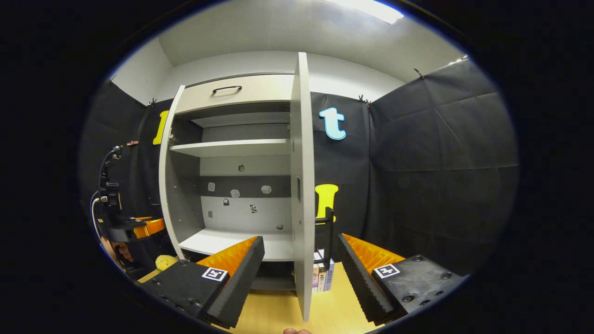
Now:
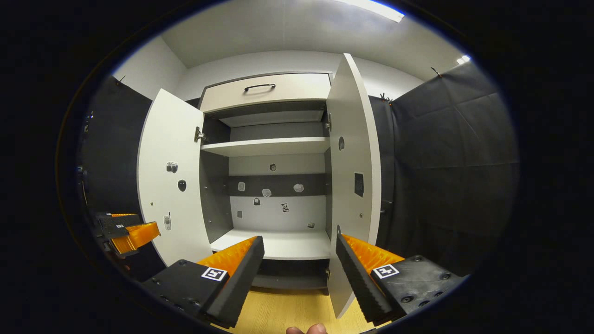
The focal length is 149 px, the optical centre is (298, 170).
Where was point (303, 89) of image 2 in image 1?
[269, 91]
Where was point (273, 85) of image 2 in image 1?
[239, 87]
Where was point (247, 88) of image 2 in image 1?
[215, 90]
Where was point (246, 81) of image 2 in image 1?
[219, 82]
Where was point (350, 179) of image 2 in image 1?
[296, 183]
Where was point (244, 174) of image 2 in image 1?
[214, 175]
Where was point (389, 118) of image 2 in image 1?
[366, 120]
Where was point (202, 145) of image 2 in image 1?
[171, 146]
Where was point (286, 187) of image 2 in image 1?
[254, 188]
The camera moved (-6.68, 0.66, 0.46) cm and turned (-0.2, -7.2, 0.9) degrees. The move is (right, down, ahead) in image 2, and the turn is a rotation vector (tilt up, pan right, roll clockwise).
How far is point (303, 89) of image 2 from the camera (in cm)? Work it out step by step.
In image 1: (269, 91)
Lens distortion: too large to triangulate
Depth ~ 44.6 cm
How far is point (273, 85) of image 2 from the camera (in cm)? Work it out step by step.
In image 1: (239, 87)
Lens distortion: too large to triangulate
Depth ~ 43.6 cm
